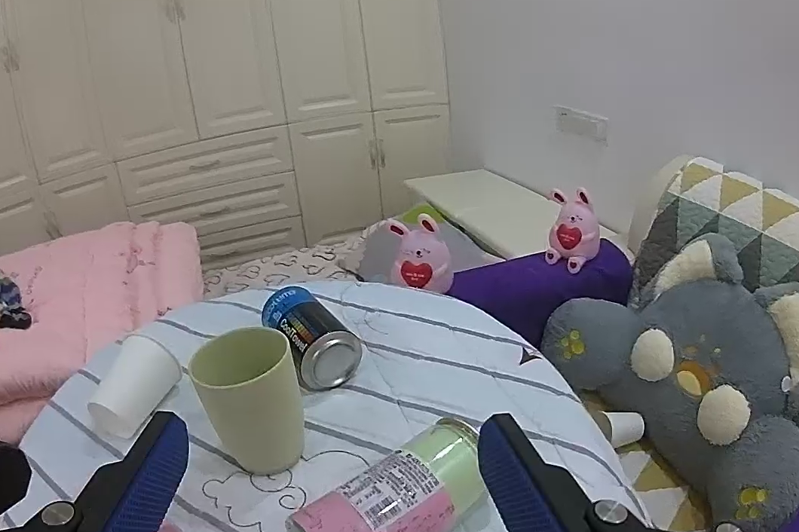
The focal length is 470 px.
Prompt: the cup at (270, 417) how wide
(in m) Leave out the unit.
Response: 0.071

Prompt: Looking at this picture, how long is the cup at (270, 417), in m? Leave out the unit.
Response: 0.118

Prompt: whats closer to the camera the grey plush at (726, 340) or the CoolTowel can at (329, 353)
Response: CoolTowel can

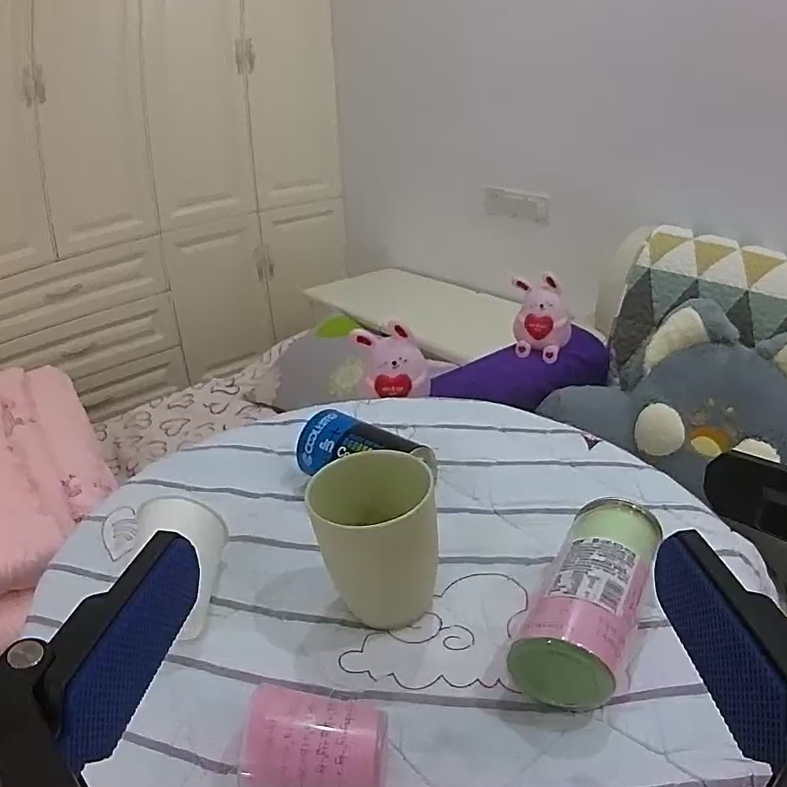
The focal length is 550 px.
Prompt: the pale green cup at (368, 504) how wide
(in m) Leave out the unit.
Response: 0.071

Prompt: whats closer to the camera the pink cup at (318, 751) or the pale green cup at (368, 504)
Response: pink cup

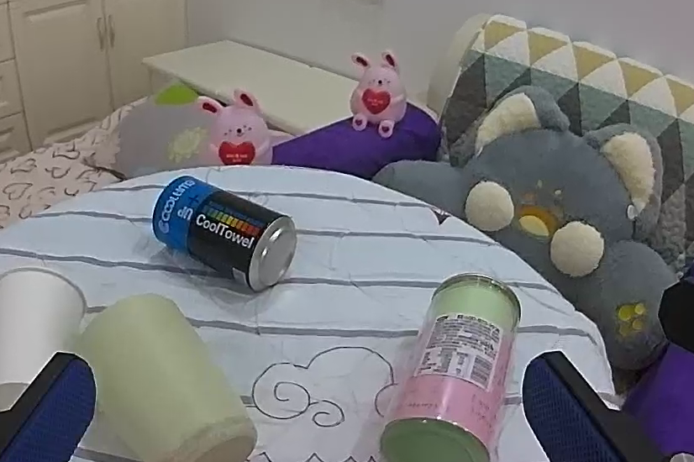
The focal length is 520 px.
Prompt: the blue-black CoolTowel can at (230, 233) how wide
(in m) Leave out the unit.
Response: 0.061

Prompt: whats closer to the camera the white paper cup at (39, 308) or the blue-black CoolTowel can at (230, 233)
Response: white paper cup

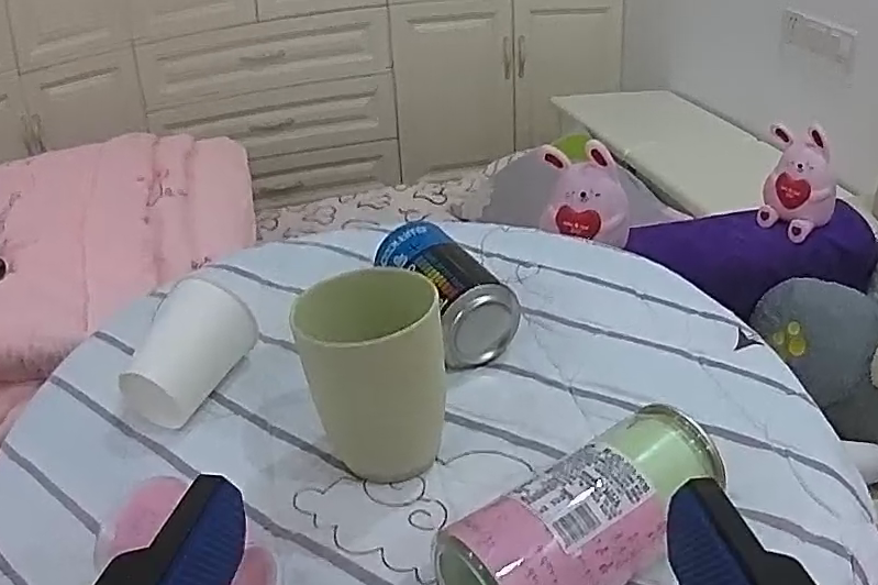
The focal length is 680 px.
Prompt: whats closer to the camera the cup at (376, 420) or the CoolTowel can at (553, 549)
Response: CoolTowel can

